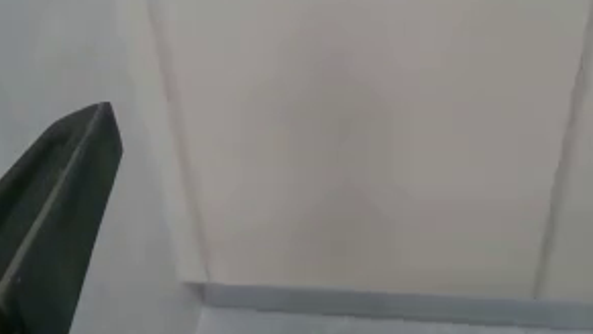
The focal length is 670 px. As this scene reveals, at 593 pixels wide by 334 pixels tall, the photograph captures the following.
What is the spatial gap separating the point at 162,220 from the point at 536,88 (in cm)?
42.5

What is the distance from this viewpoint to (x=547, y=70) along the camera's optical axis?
0.611 m

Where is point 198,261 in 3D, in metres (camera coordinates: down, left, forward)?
(0.114, 0.118, 0.816)

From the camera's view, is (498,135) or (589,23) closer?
(589,23)

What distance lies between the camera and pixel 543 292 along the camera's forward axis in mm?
788

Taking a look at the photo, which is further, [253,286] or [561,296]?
[253,286]

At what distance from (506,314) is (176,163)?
483 millimetres

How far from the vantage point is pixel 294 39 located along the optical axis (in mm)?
624

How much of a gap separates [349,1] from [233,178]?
0.242 metres

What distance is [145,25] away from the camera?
635mm

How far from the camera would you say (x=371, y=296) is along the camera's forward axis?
35.25 inches

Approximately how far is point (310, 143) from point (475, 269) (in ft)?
0.845

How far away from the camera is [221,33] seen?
63.1 cm

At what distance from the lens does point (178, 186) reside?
74.6 centimetres

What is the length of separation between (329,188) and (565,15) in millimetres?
296

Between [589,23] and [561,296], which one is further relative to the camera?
[561,296]

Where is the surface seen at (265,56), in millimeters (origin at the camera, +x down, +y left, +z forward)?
(-107, 29, 638)

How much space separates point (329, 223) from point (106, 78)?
0.957ft

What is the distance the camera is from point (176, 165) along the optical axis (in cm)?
73.2

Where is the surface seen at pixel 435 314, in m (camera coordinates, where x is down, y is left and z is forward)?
(0.200, -0.189, 0.901)

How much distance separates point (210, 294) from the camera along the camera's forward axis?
931 mm

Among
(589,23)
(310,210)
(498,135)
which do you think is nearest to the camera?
(589,23)

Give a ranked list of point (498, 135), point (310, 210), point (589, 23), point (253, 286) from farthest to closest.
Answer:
point (253, 286)
point (310, 210)
point (498, 135)
point (589, 23)
